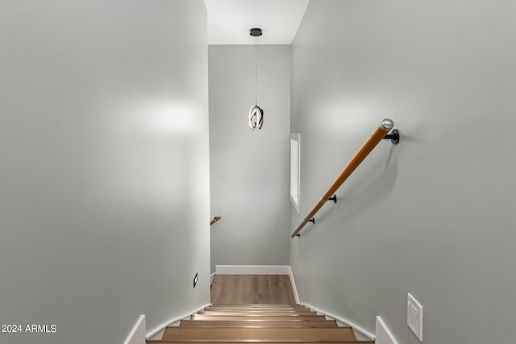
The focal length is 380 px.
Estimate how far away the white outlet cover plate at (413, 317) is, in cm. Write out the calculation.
Edge pixels: (408, 292), (421, 341)
True span: about 17.0 cm
Apparent span = sqrt((421 - 408)^2 + (341 - 292)^2) = 51 px
Distance = focal length * true span / apparent span = 380 * 17.0 / 51 = 126.7 cm
